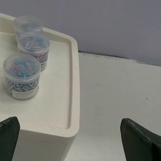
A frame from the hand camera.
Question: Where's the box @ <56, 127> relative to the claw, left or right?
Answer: Left

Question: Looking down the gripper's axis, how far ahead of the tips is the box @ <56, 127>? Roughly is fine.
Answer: 7 cm

